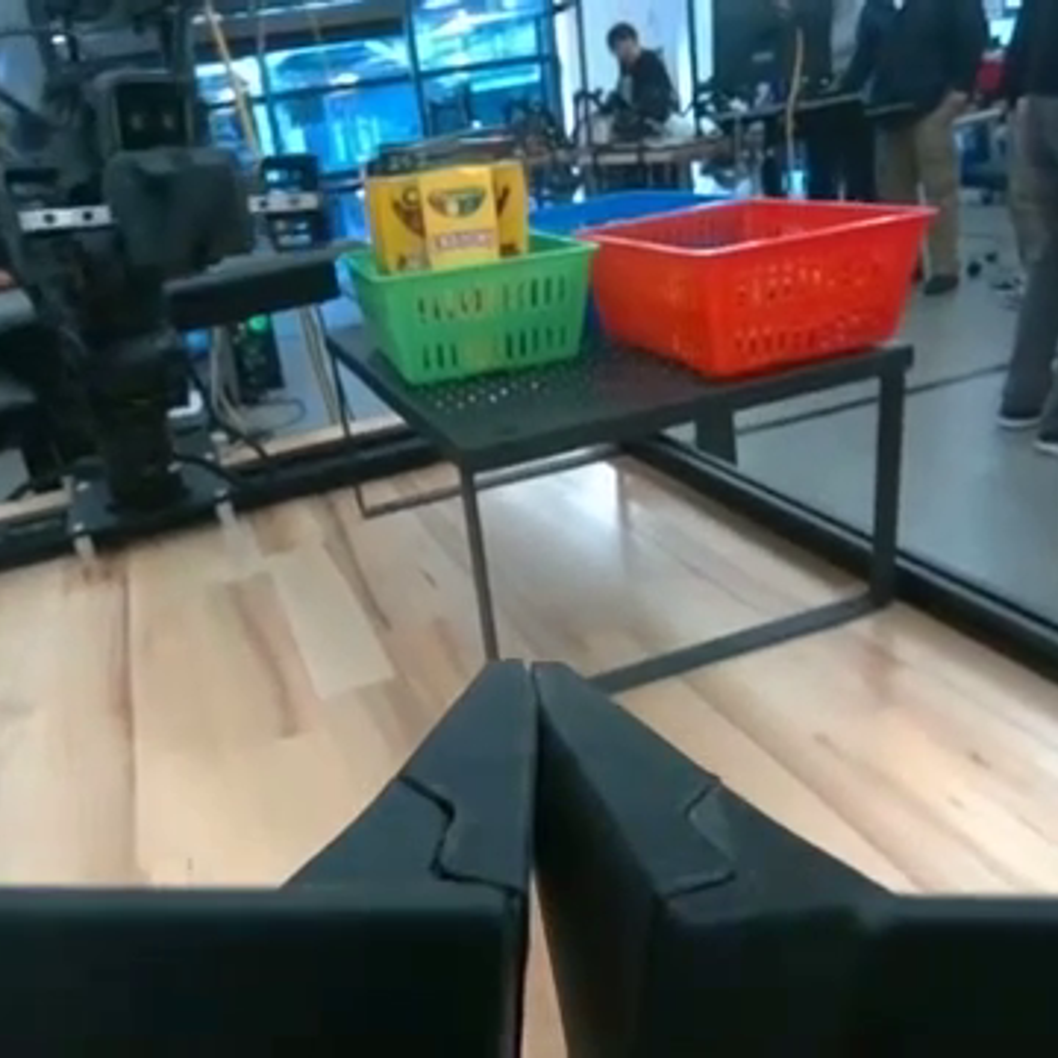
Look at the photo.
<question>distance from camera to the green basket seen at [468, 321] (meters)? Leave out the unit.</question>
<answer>0.463</answer>
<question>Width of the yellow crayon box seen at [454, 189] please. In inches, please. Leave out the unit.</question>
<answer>1.4</answer>
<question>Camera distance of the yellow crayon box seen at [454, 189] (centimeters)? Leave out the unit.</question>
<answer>46.1</answer>
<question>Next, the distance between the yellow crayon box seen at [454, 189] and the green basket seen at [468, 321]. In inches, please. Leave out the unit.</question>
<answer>2.5</answer>
